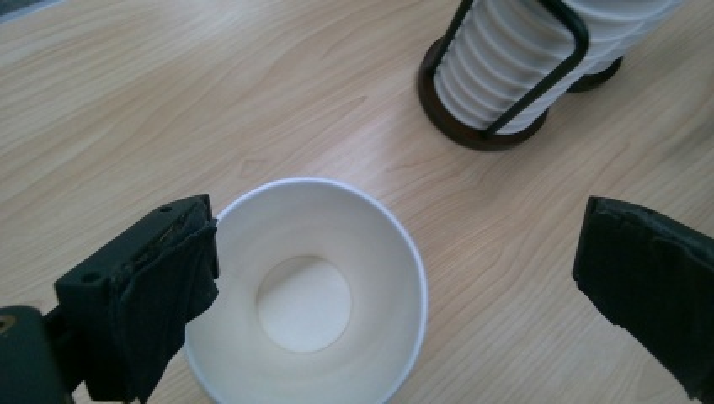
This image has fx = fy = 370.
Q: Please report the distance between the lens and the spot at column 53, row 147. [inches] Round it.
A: 9
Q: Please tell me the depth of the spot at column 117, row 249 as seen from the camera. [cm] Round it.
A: 6
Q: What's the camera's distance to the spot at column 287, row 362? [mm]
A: 204
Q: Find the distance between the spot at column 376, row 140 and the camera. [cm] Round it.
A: 27
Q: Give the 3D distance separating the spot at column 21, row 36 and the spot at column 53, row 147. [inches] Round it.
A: 4
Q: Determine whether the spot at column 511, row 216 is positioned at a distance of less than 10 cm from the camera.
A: No
